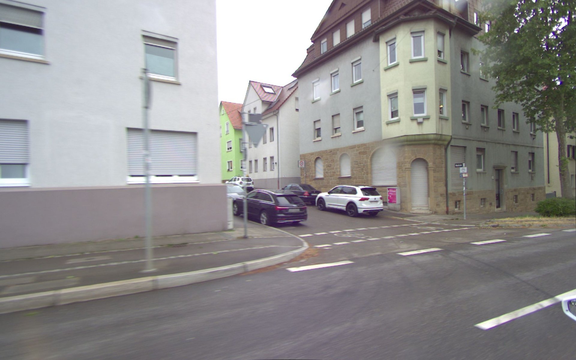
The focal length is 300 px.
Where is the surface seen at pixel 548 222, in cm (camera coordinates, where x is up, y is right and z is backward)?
(-166, 1096, -1254)

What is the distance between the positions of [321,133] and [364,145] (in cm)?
488

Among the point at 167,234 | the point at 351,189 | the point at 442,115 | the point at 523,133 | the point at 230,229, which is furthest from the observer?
the point at 523,133

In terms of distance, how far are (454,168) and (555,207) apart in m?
5.59

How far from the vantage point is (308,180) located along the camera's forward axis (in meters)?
26.1

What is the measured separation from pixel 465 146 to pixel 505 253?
15.1 meters

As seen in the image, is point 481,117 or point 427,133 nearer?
point 427,133

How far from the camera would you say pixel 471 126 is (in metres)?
20.2

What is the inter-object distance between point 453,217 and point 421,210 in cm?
233

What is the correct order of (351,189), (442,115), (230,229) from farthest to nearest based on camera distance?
(442,115), (351,189), (230,229)

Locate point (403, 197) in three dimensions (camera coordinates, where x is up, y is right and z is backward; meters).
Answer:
(-0.91, 6.91, -17.94)

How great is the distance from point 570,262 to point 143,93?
8.77m

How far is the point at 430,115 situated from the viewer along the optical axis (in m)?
17.0

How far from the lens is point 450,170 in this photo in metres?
19.1

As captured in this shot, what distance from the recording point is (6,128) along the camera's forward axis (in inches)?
301

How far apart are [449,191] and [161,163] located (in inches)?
663

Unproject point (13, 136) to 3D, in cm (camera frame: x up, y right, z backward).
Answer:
(116, -722, -771)

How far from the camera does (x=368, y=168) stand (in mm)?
20408

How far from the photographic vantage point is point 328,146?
23657mm

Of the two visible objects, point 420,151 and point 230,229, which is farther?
point 420,151

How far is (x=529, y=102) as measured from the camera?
1441 centimetres

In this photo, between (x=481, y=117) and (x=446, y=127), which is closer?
(x=446, y=127)

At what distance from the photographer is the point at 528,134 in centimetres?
2547
